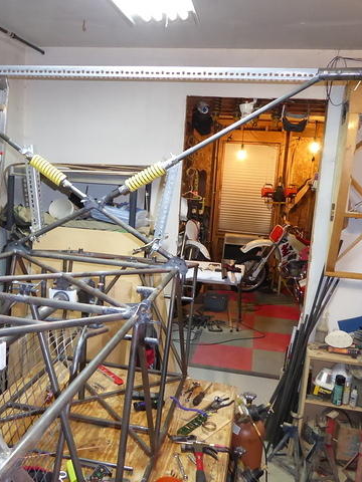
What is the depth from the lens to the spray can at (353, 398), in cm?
336.7
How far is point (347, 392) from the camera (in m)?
3.36
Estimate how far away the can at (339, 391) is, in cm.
298.2
